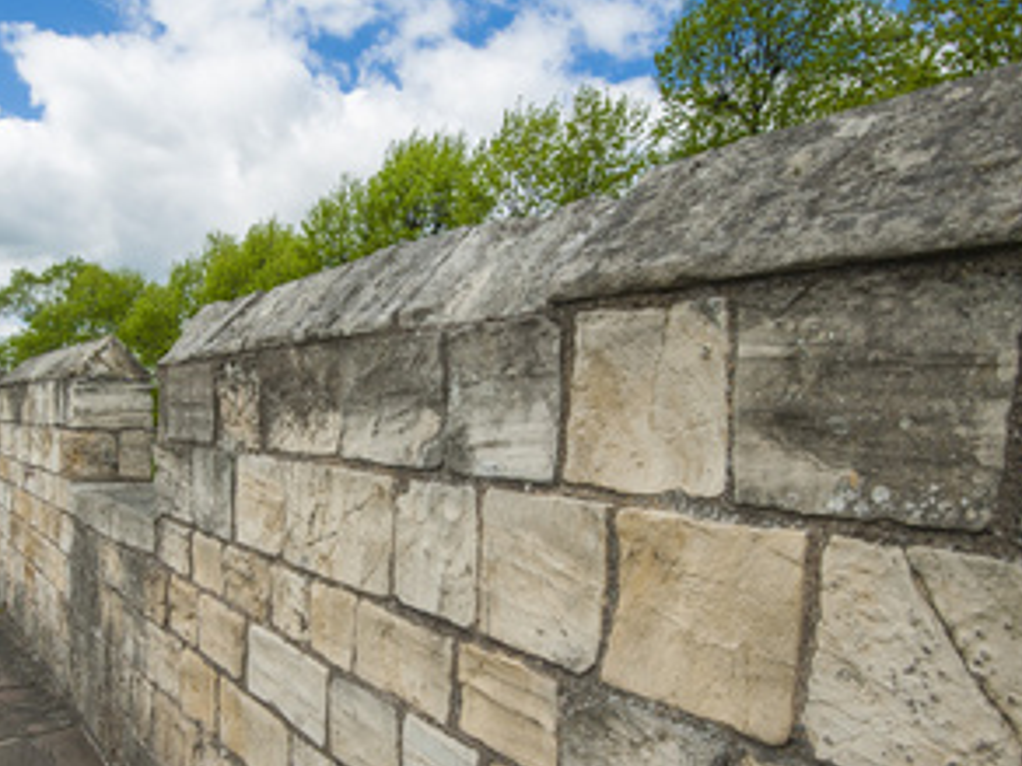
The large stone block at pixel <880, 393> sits 113.0 centimetres from the camera.
